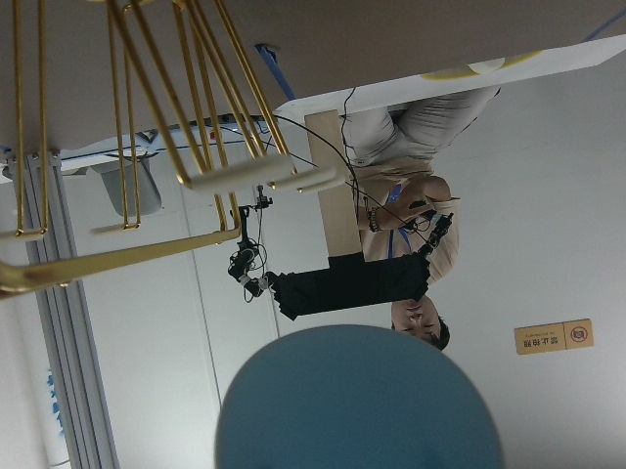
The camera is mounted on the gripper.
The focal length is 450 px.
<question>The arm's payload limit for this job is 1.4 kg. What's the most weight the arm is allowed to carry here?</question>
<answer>1.4 kg</answer>
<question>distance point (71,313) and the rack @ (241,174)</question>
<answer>~676 millimeters.</answer>
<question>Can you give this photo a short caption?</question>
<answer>Upside-down view of a robot workspace</answer>
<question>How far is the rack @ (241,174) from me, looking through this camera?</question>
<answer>~117 millimeters.</answer>
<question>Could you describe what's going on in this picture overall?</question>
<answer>The view is upside down, with gold-coloured wire bars with pale tips close to the camera and a rounded blue shape at the bottom edge. Farther back, a person in a light shirt with a blue lanyard is near a black-covered panel and some cabled equipment. A tan sign hangs on the pale wall behind.</answer>
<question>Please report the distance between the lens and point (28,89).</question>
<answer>~436 millimeters.</answer>
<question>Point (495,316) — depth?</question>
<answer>~2485 millimeters.</answer>
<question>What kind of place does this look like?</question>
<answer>An indoor room with pale walls</answer>
